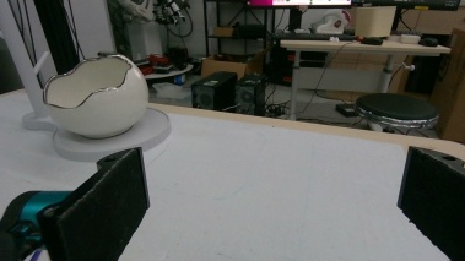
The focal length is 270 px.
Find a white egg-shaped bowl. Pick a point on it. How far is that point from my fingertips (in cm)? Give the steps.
Where the fingertips would meet: pixel (265, 162), depth ≈ 11.2 cm
White egg-shaped bowl: pixel (97, 94), depth ≈ 32.4 cm
Ahead = object depth - fingertip depth = 32.4 - 11.2 = 21.2 cm
Right of the fingertips ≈ -18.8 cm
Down from the fingertips ≈ -7.0 cm
Distance = √(ahead² + right² + down²) = √(21.2² + (-18.8)² + (-7.0)²) = 29.2 cm
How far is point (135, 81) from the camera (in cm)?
36.4
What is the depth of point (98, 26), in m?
1.816
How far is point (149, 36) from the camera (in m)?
2.836
